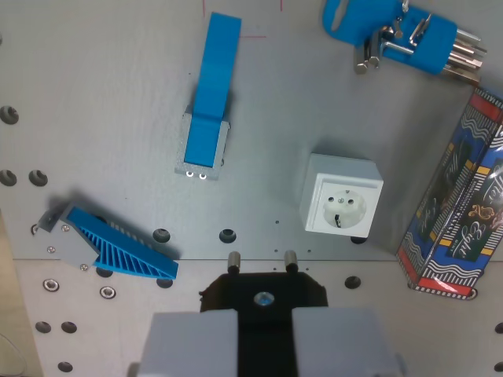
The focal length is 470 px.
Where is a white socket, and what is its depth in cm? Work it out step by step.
Pixel: (343, 186)
Endpoints: (336, 233), (346, 158)
Apparent span = √((346 − 336)² + (233 − 158)²) = 76 px
Physical span ≈ 7.3 cm
Depth = focal length × physical span ÷ apparent span = 470 × 7.3 ÷ 76 = 45.1 cm
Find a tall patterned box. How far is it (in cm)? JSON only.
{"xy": [451, 239], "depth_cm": 43.6}
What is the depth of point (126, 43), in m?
0.408
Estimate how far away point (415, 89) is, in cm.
43.3
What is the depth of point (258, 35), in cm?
40.8
